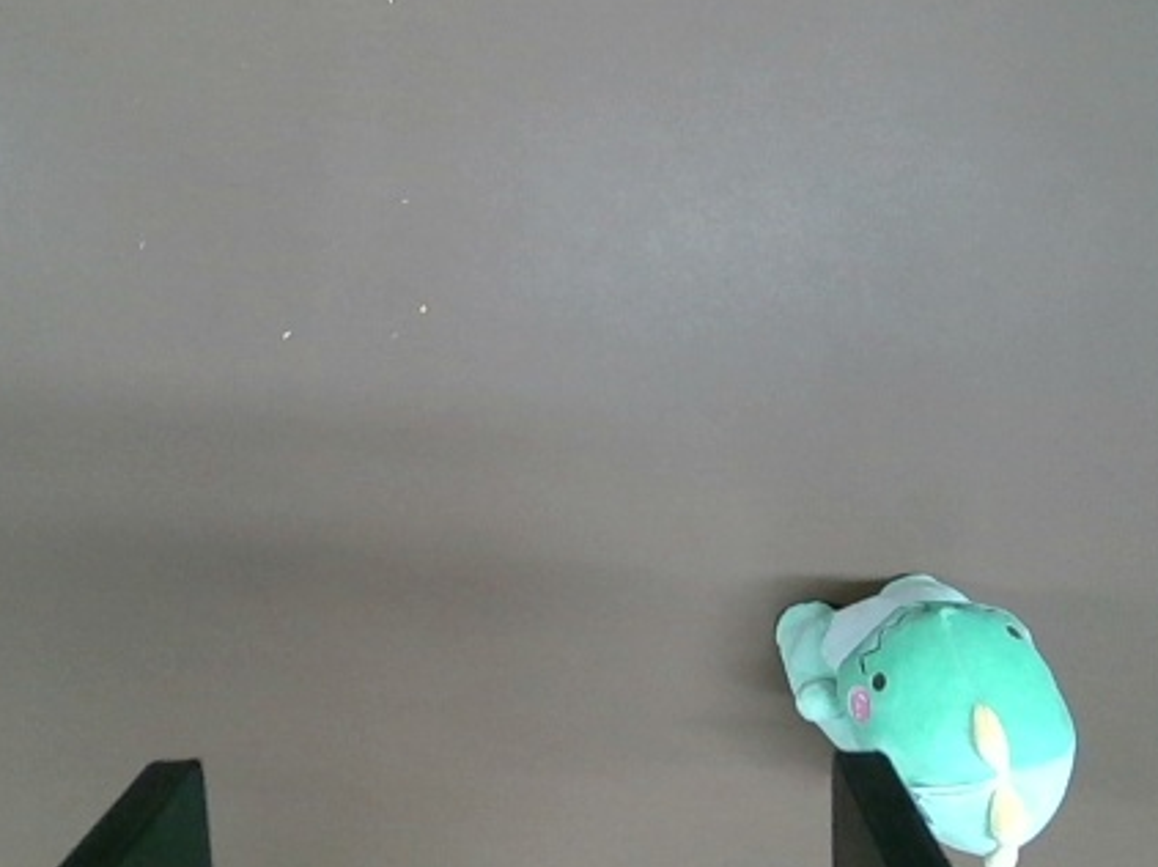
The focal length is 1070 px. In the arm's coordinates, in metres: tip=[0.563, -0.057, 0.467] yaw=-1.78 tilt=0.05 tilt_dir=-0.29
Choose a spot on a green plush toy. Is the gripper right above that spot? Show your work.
Green plush toy: at (923, 673)
Where the gripper would land: (562, 435)
Error right in the picture ≈ 0.163 m
Error up in the picture ≈ -0.092 m
Picture right, in the arm's axes = (cos(yaw), sin(yaw)) = (cos(-1.78), sin(-1.78)) = (-0.208, -0.978)
Picture up, in the arm's axes = (-sin(yaw), cos(yaw)) = (0.978, -0.208)
Move = error right · picture right + error up · picture up = 0.163 · (-0.208, -0.978) + (-0.092) · (0.978, -0.208) = (-0.124, -0.140) m
Target = tip + move = (0.563, -0.057) + (-0.124, -0.140) = (0.439, -0.197) m
Distance to move = √((-0.124)² + (-0.140)²) = 0.187 m
Lined up (within 0.02 m)? 0.187 ≥ 0.02, so no
